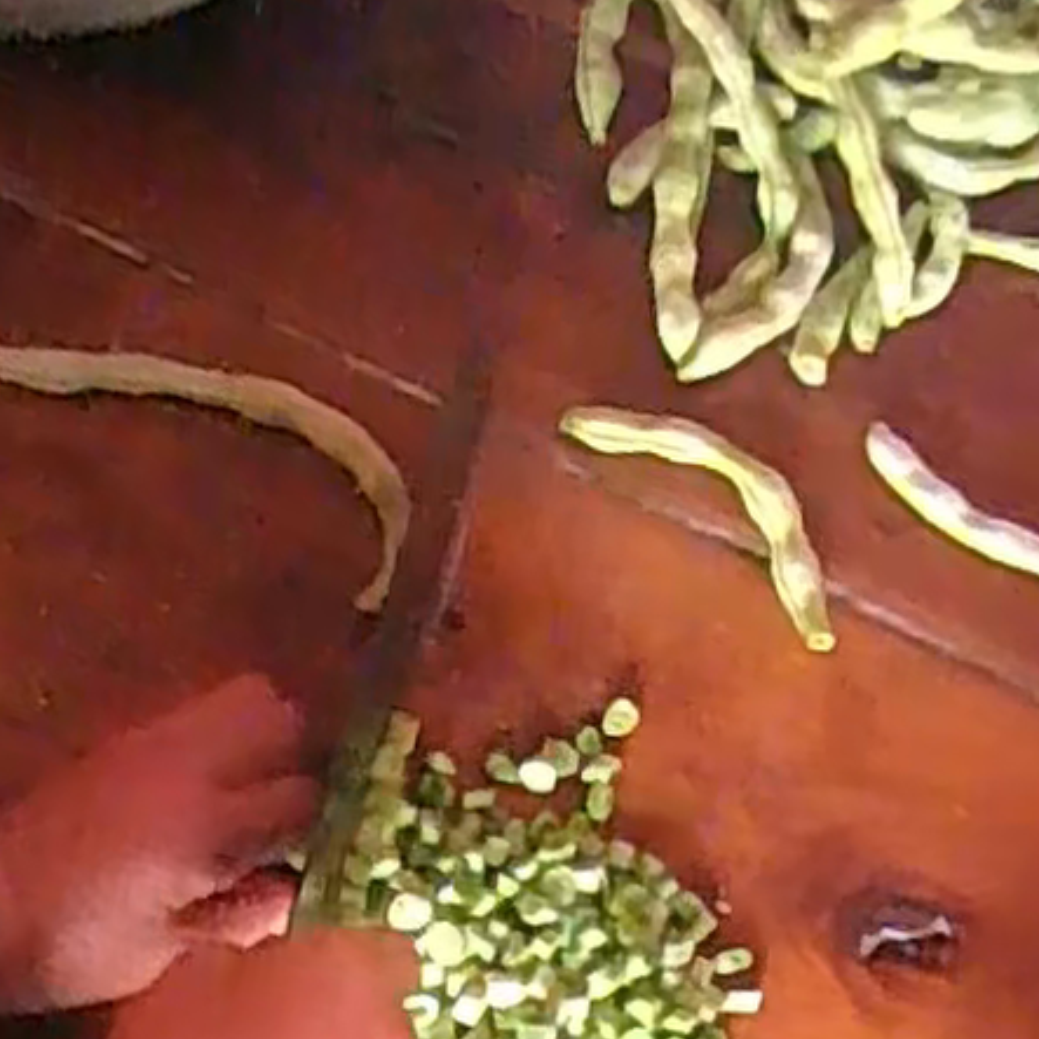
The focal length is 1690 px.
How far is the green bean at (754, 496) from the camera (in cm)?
58.2
